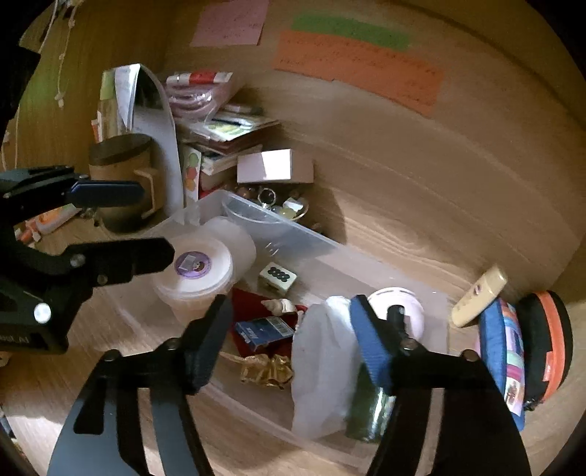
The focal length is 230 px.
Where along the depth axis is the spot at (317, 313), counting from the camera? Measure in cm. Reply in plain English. Its depth is about 16.9cm.
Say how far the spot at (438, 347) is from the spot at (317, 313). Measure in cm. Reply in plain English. Around 10.3cm.
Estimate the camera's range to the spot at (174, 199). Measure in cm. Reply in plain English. 26.6cm from the camera.
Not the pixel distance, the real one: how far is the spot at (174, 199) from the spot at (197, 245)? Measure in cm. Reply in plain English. About 13.1cm, straight-line.
